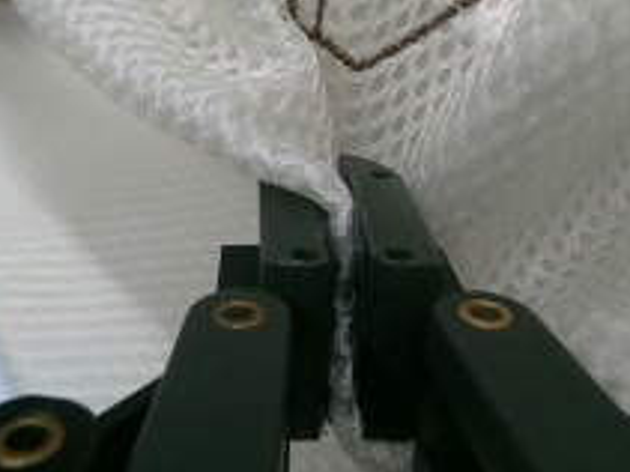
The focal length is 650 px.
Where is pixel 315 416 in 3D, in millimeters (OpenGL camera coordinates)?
(0, -23, -85)

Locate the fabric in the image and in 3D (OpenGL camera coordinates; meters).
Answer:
(607, 100), at (0.051, 0.024, -0.116)

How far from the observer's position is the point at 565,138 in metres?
0.121

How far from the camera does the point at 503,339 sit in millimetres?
69

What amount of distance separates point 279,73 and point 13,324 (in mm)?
96

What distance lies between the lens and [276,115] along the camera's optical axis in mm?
110

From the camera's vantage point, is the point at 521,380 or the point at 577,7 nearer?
the point at 521,380

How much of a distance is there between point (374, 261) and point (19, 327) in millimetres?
115

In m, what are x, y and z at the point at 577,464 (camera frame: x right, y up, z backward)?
(0.020, -0.017, -0.053)

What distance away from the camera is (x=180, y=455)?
0.172 feet

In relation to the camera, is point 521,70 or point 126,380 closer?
point 521,70

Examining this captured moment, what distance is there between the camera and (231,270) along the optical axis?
3.59 inches

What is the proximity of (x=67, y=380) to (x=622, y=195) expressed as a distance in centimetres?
12.5

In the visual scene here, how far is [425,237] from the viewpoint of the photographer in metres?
0.085

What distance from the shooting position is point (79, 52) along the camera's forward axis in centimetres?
12.7

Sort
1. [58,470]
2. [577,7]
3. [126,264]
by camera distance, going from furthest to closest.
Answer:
[126,264] > [577,7] > [58,470]

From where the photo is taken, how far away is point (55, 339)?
0.157m

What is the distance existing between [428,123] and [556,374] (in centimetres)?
8.1
